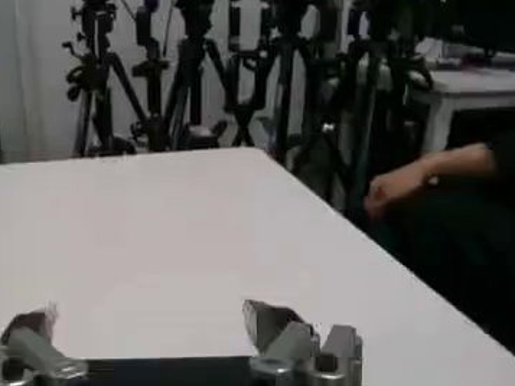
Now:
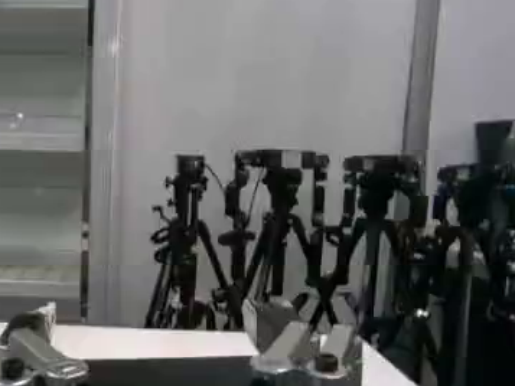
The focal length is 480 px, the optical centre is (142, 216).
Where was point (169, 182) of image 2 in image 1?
[76, 12]
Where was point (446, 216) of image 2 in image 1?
[359, 31]
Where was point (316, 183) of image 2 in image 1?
[232, 4]
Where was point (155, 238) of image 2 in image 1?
[69, 78]
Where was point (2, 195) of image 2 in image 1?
out of view
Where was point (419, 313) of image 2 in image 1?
[325, 127]
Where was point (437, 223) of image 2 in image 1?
[351, 39]
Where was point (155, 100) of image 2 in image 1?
out of view
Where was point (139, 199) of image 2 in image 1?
[49, 38]
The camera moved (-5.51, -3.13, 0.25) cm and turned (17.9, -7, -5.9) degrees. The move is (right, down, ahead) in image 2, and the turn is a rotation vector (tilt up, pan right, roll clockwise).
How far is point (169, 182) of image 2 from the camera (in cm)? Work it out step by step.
Match in image 1: (76, 12)
Lens distortion: small
Without the rotation = (76, 12) rotated by (-17.9, 7, 5.9) degrees = (150, 171)
Disparity in x = 150 - 169 = -19 px
Pixels from centre = 150 - 142 = 8 px
Depth = (focal length × move right - pixels from centre × move ahead) / disparity = (480 × (-5.51) - 8 × 0.25) / (-19) = (-2644.8 - 2) / (-19) = -2646.8 / (-19) = 139.3 cm
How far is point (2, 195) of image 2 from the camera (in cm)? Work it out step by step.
Match in image 1: out of view, so can't triangulate
Estimated depth ≈ 153.1 cm
